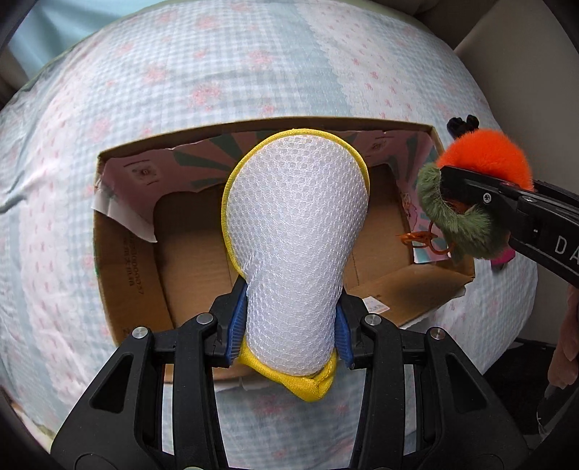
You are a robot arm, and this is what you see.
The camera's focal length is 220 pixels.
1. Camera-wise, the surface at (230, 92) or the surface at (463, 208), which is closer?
the surface at (463, 208)
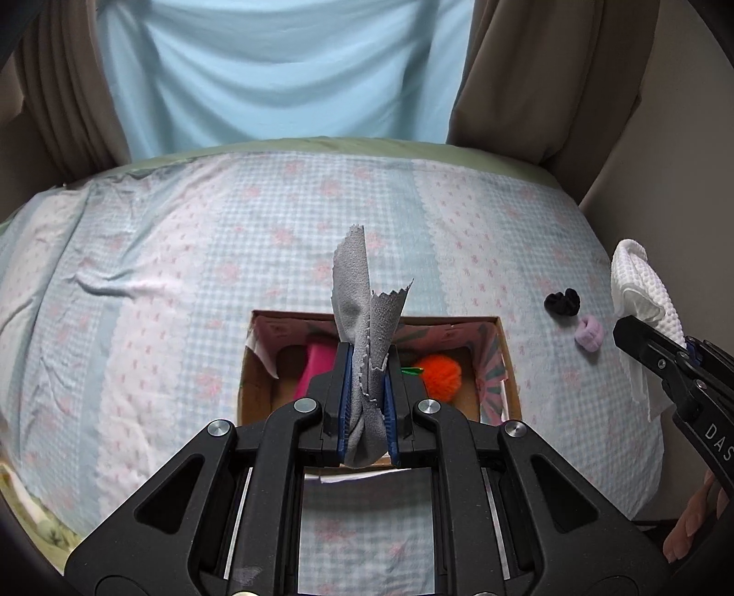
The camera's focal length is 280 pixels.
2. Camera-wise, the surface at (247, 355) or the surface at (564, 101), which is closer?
the surface at (247, 355)
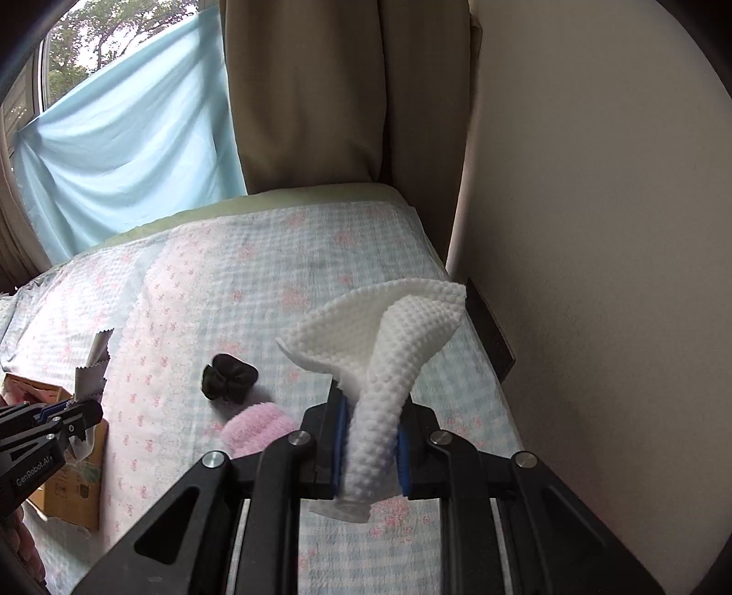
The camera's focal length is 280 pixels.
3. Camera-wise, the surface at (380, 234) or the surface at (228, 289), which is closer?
the surface at (228, 289)
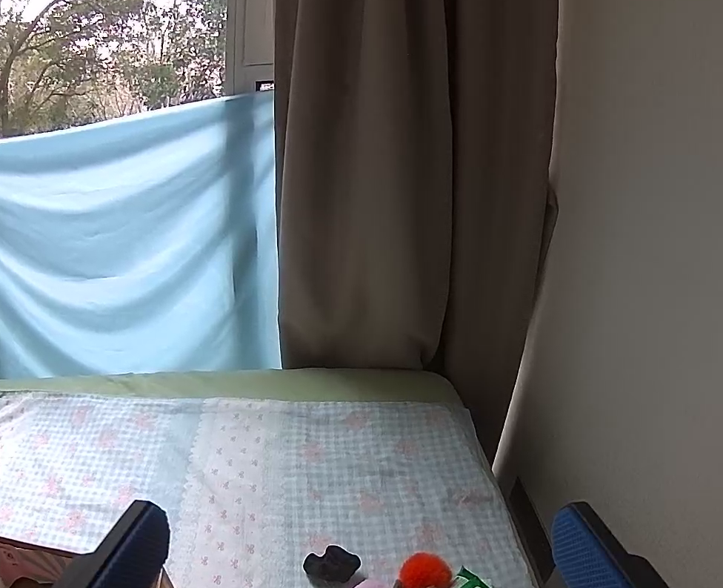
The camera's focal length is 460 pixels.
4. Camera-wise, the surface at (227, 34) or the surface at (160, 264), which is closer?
the surface at (227, 34)
